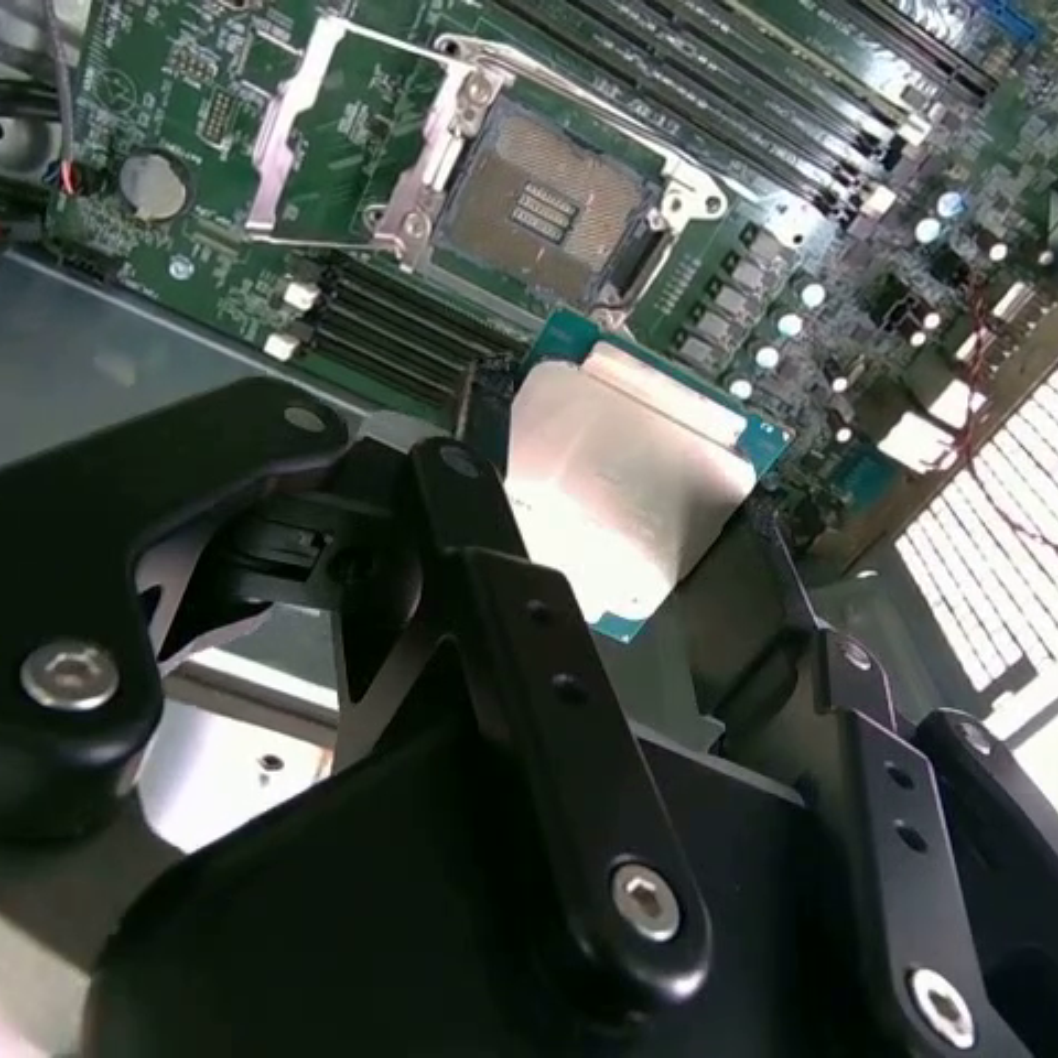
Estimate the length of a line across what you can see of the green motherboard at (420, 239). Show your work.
True span ≈ 32.9 cm
Edges: (56, 239), (1043, 239)
Span in pixels = 1043 - 56 = 987 px
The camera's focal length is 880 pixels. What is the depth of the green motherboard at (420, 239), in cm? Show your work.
Distance = focal length * true span / span in pixels = 880 * 32.9 / 987 = 29.3 cm
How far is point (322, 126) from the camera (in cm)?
26.9
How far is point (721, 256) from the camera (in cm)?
29.4
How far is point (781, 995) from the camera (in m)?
0.070
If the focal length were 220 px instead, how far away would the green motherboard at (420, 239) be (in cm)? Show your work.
Distance = focal length * true span / span in pixels = 220 * 32.9 / 987 = 7.3 cm
